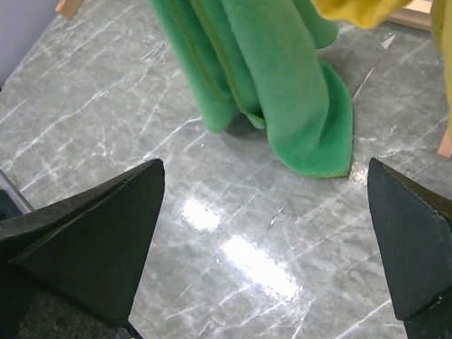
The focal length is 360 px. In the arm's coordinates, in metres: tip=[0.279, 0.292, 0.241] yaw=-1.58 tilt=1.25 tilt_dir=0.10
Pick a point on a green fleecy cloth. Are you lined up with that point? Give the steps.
Green fleecy cloth: pixel (242, 22)
Where the gripper would land if it went straight down: (345, 218)
Error right in the picture ~ -0.033 m
Error up in the picture ~ 0.110 m
Picture right, in the arm's axes = (cos(yaw), sin(yaw)) = (cos(-1.58), sin(-1.58)) = (-0.009, -1.000)
Picture up, in the arm's axes = (-sin(yaw), cos(yaw)) = (1.000, -0.009)
Move = error right * picture right + error up * picture up = -0.033 * (-0.009, -1.000) + 0.110 * (1.000, -0.009) = (0.110, 0.032) m
New position = tip + move = (0.279, 0.292) + (0.110, 0.032) = (0.389, 0.324) m
Distance to move = sqrt(0.110**2 + 0.032**2) = 0.115 m
Lined up (within 0.02 m)? 0.115 >= 0.02, so no
